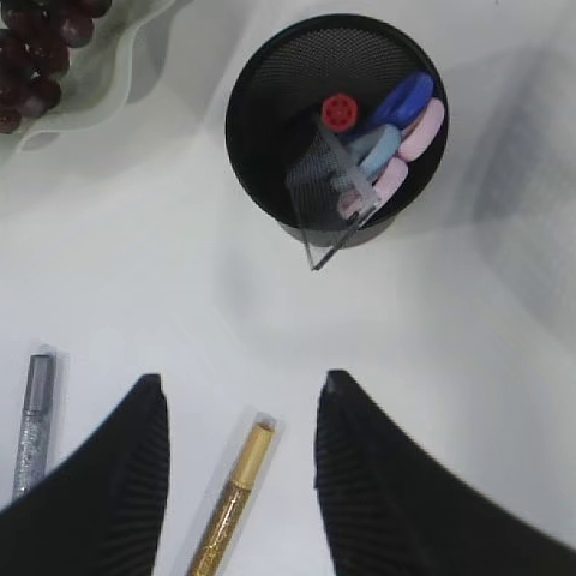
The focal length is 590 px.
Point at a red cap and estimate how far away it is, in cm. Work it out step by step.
Location: (340, 108)
Edge pixels: (323, 121), (356, 104)
Size in the image = sqrt((356 - 323)^2 + (121 - 104)^2) = 37 px
True size: about 1.2 cm
Depth = focal length * true size / size in the image = 590 * 1.2 / 37 = 19.1 cm
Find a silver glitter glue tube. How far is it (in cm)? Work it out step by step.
Location: (39, 399)
Edge pixels: (20, 425), (50, 428)
Size in the image = sqrt((50 - 20)^2 + (428 - 425)^2) = 30 px
True size: about 1.6 cm
Depth = focal length * true size / size in the image = 590 * 1.6 / 30 = 31.5 cm
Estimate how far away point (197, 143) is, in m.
0.336
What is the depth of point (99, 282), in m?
0.342
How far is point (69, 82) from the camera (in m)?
0.345
